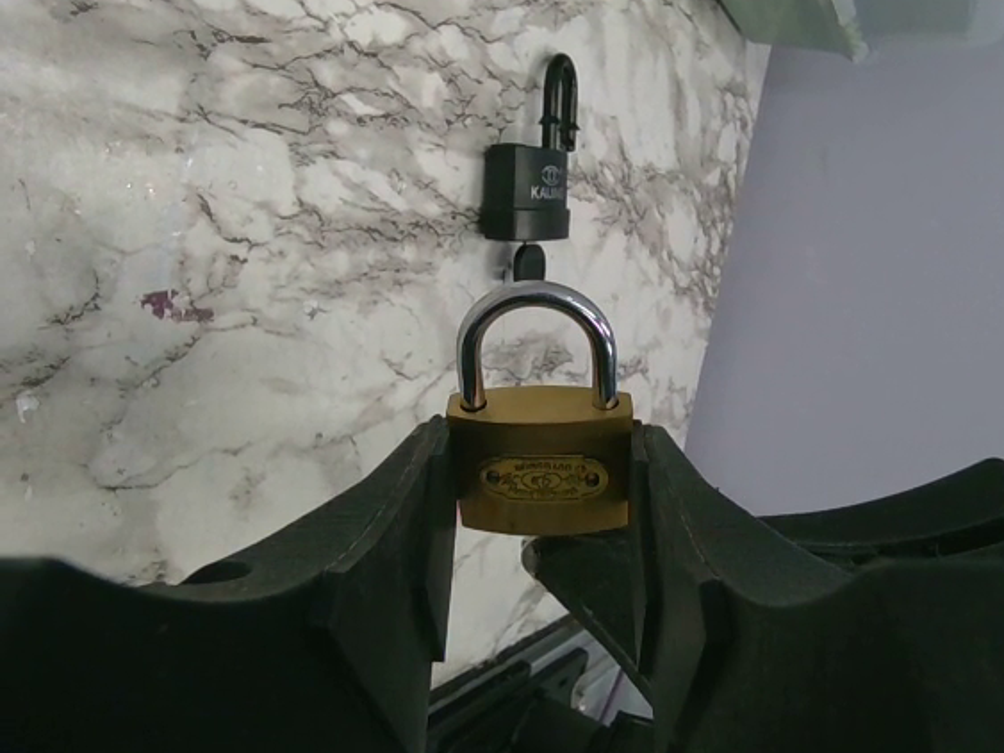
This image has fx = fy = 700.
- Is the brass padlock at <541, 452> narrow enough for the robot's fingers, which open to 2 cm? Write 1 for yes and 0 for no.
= 0
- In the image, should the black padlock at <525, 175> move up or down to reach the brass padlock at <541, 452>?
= down
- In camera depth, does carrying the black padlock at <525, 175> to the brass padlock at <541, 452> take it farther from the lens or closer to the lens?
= closer
